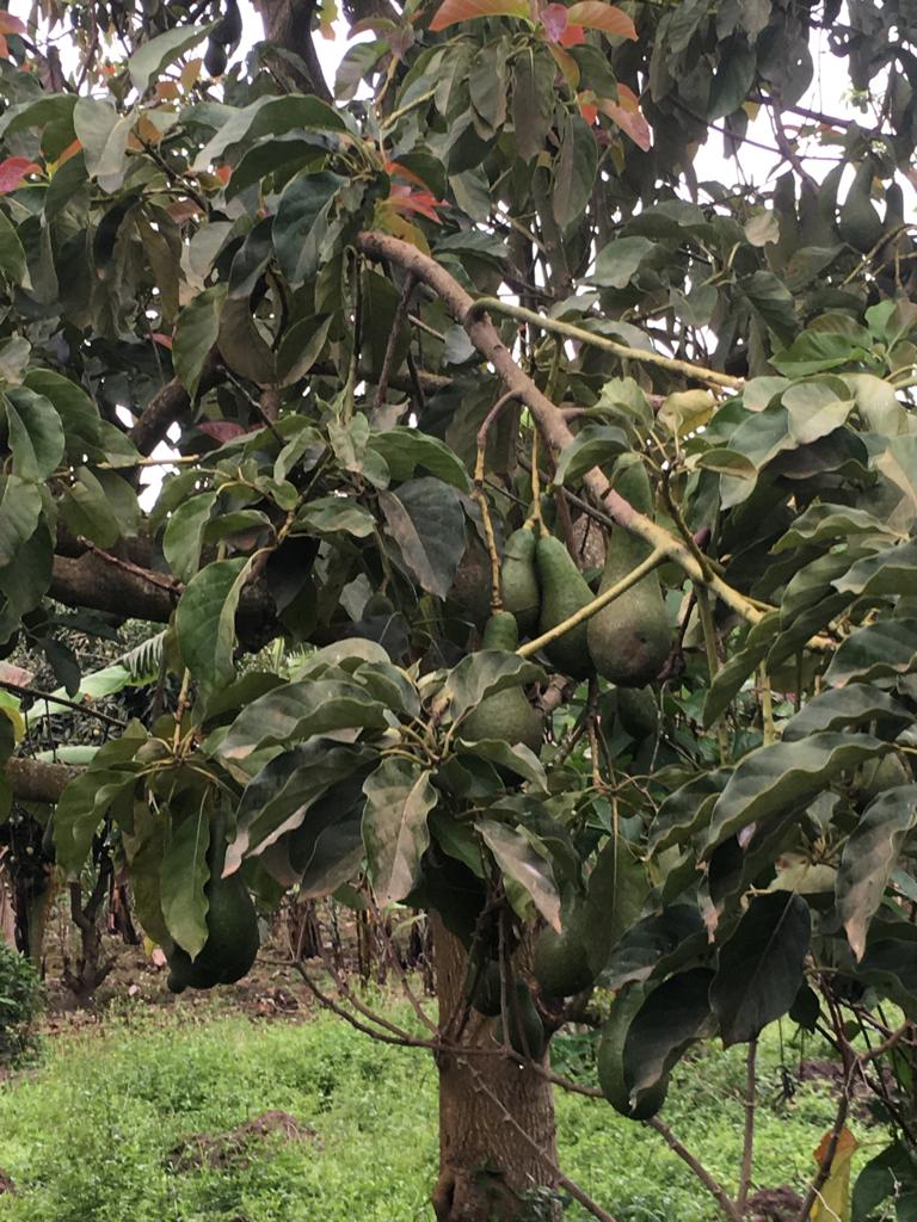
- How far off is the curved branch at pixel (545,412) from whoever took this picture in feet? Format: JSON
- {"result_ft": 5.4}
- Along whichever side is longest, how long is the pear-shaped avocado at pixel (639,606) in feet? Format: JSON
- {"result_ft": 0.6}
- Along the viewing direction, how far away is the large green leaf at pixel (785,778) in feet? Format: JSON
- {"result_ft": 4.1}
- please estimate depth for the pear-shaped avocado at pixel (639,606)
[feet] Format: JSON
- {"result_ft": 5.2}
